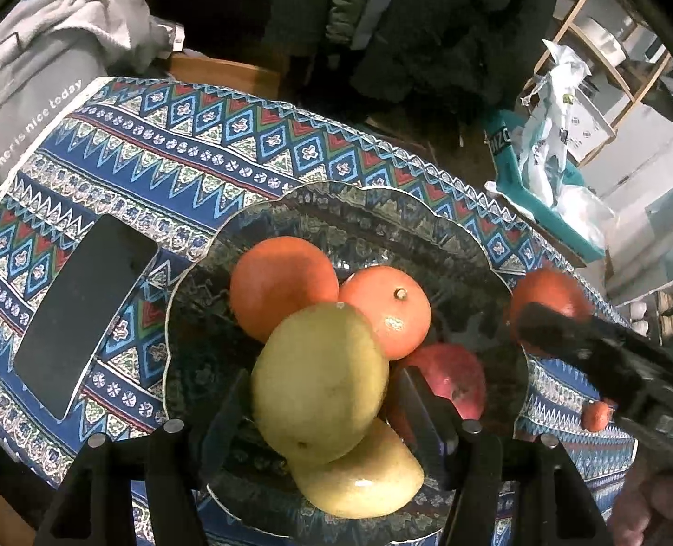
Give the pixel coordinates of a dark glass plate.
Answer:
(370, 205)

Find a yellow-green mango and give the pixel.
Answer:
(319,381)

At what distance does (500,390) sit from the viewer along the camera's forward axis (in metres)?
0.17

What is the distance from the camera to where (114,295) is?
160mm

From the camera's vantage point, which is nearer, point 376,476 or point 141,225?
point 376,476

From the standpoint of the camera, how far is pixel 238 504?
0.11 meters

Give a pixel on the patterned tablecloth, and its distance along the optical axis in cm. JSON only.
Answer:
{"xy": [213, 136], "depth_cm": 22.6}

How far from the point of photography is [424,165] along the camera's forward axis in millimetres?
275

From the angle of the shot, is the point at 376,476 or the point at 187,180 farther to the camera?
the point at 187,180

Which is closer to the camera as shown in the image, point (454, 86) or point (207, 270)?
point (207, 270)

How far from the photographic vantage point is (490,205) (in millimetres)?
287

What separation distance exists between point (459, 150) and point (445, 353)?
567 millimetres

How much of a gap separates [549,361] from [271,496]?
30.8 cm

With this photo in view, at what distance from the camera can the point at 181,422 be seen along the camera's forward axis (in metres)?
0.07

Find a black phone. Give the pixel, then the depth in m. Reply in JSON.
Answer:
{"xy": [82, 307], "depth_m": 0.147}

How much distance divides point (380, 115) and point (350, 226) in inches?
24.46

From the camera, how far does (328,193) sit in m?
0.24

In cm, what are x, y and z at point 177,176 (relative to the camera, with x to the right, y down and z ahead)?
(-13.7, -8.7, 21.2)

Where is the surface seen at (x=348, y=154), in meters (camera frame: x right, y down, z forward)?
(0.012, -0.113, 0.253)

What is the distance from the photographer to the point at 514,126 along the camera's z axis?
453 mm

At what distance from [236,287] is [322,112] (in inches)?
25.66

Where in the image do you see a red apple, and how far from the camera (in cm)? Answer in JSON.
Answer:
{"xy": [452, 381], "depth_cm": 14.9}
